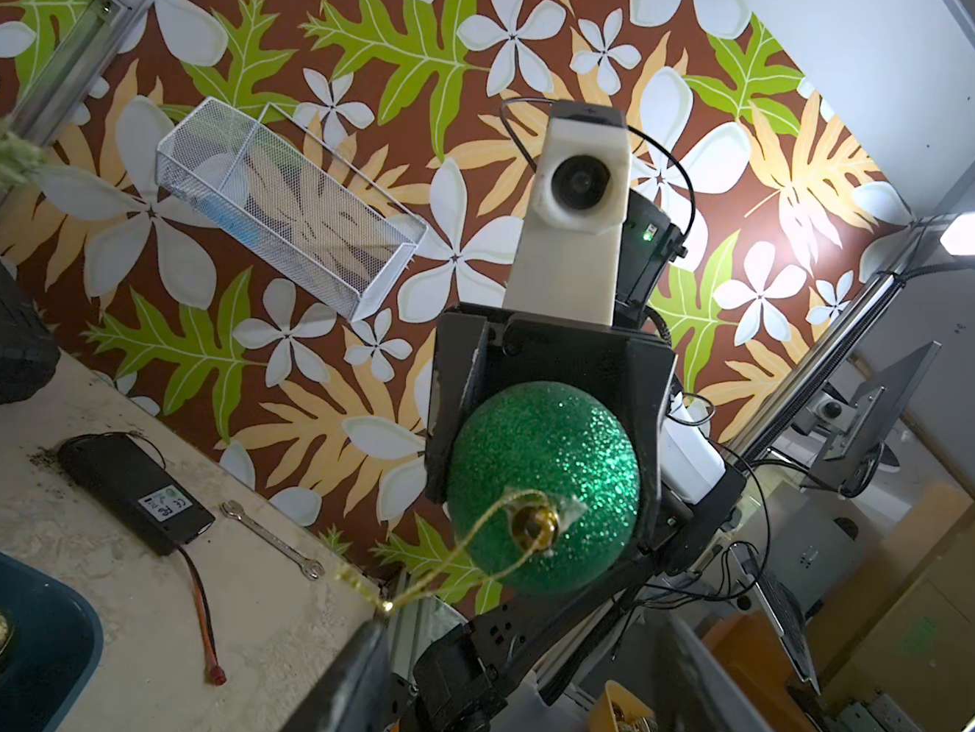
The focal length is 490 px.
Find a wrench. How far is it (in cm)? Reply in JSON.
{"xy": [233, 508], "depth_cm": 62.7}
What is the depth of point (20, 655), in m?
0.339
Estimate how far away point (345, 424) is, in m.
0.754
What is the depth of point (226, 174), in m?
0.675
